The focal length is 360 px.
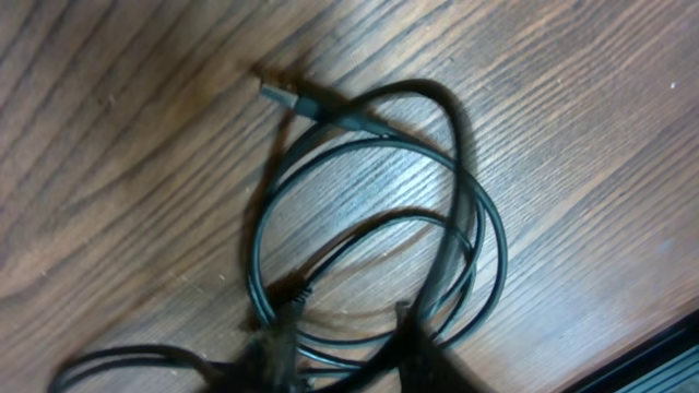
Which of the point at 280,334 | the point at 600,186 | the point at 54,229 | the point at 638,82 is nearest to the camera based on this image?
the point at 280,334

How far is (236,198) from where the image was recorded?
0.148 meters

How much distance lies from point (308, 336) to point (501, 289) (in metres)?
0.119

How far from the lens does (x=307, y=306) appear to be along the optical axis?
189 millimetres

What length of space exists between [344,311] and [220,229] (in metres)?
0.085

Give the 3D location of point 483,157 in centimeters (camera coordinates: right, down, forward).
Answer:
(6.1, -1.8, 16.4)

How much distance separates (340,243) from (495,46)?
0.354ft

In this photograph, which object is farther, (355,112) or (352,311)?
(352,311)

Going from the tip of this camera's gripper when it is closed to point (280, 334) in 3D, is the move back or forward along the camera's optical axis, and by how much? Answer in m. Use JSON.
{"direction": "back", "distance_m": 0.021}

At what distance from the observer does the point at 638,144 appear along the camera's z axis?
18.1 cm

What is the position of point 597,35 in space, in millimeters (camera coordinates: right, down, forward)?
(102, -67, 145)

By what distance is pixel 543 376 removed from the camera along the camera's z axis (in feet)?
0.941

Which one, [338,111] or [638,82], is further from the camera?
[638,82]

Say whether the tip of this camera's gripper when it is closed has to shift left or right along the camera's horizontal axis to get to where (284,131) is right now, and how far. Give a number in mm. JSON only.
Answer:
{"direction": "left", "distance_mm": 25}

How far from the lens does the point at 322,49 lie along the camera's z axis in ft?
0.413

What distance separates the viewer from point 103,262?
5.92 inches

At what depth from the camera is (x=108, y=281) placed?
155 mm

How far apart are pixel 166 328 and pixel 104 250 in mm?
53

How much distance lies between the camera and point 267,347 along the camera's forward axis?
2.66 inches

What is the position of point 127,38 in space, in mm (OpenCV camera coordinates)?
(-71, -51, 112)

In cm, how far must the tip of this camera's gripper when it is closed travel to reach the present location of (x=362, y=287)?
9.7

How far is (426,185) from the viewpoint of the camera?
16.5 centimetres

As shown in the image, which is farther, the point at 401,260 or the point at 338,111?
the point at 401,260

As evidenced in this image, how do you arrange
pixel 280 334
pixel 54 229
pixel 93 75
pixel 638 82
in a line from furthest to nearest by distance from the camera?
pixel 638 82 > pixel 54 229 > pixel 93 75 > pixel 280 334

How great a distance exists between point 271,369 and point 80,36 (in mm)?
116

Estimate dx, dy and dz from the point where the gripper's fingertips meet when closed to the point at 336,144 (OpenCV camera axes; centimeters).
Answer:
(-0.5, -5.5, 4.9)

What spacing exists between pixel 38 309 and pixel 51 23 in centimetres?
12.3
